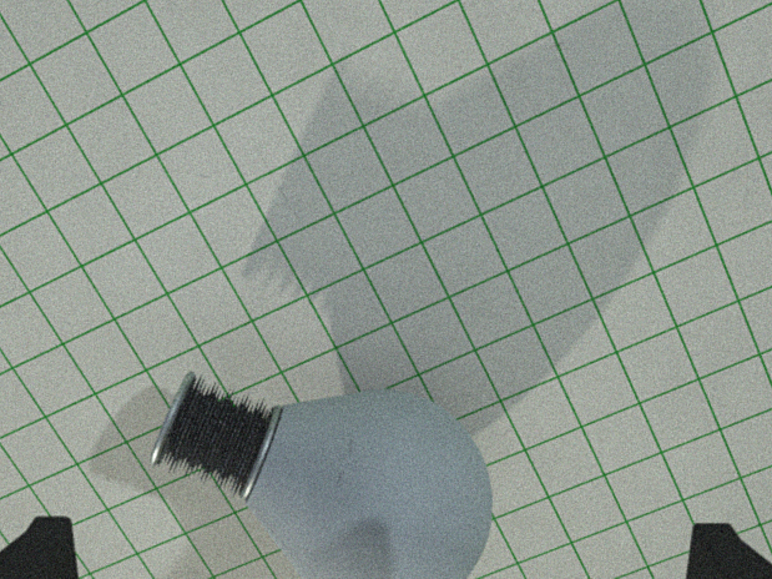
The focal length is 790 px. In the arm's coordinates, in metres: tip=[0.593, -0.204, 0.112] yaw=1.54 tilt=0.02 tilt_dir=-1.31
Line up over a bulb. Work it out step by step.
Bulb: pixel (343, 478)
Spot straight below the gripper: (386, 288)
Gap right in the image ≈ -0.010 m
Gap up in the image ≈ -0.029 m
Image right, in the arm's axes = (cos(yaw), sin(yaw)) = (cos(1.54), sin(1.54)) = (0.031, 1.000)
Image up, in the arm's axes = (-sin(yaw), cos(yaw)) = (-1.000, 0.031)
Move = gap right · image right + gap up · image up = -0.010 · (0.031, 1.000) + (-0.029) · (-1.000, 0.031) = (0.029, -0.011) m
Target = tip + move = (0.593, -0.204) + (0.029, -0.011) = (0.622, -0.215) m
Length of the move = √(0.029² + (-0.011)²) = 0.031 m
Lined up to begin with (within 0.02 m)? 0.031 ≥ 0.02, so no
